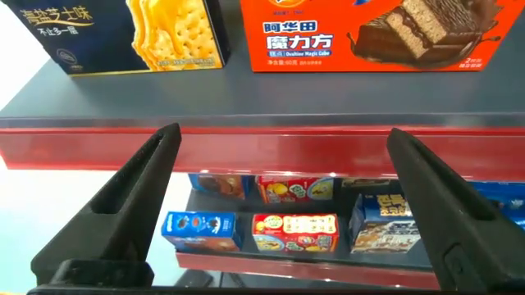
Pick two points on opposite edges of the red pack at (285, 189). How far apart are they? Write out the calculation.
Physical size ~ 14.7 cm
Edge pixels: (259, 189), (332, 189)
Size in pixels = 332 - 259 = 73 px
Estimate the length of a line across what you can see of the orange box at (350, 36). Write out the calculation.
Physical size ~ 18.2 cm
Edge pixels: (247, 36), (504, 36)
Size in pixels = 504 - 247 = 257 px
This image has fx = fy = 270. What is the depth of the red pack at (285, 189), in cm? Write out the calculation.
Depth = focal length * physical size / size in pixels = 270 * 14.7 / 73 = 54.4 cm
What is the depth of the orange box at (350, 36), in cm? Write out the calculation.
Depth = focal length * physical size / size in pixels = 270 * 18.2 / 257 = 19.1 cm
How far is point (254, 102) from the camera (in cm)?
21.3
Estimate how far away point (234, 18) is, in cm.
27.8
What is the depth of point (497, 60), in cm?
21.5
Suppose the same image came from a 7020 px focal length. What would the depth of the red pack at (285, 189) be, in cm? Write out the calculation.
Depth = focal length * physical size / size in pixels = 7020 * 14.7 / 73 = 1413.6 cm
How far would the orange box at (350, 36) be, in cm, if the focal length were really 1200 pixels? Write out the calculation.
Depth = focal length * physical size / size in pixels = 1200 * 18.2 / 257 = 85.0 cm
